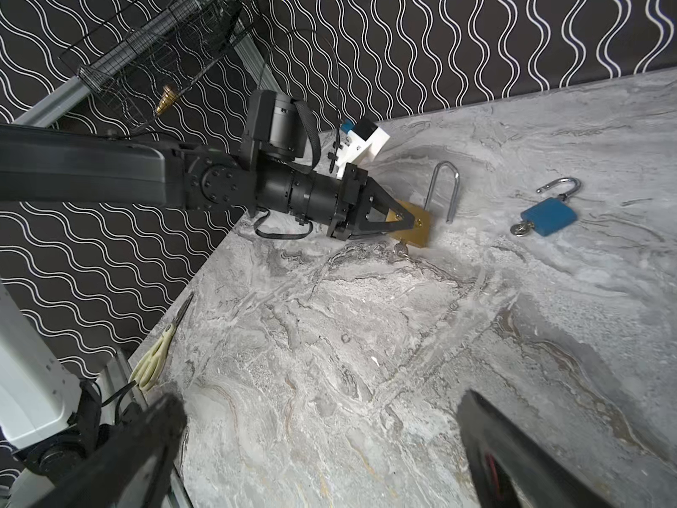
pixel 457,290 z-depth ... 34.0 centimetres
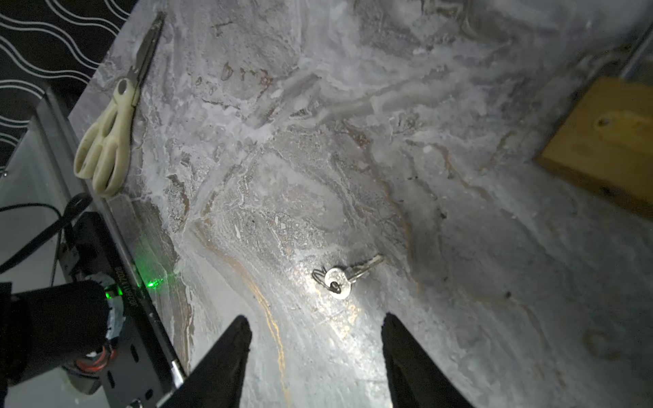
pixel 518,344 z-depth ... 12.4 centimetres
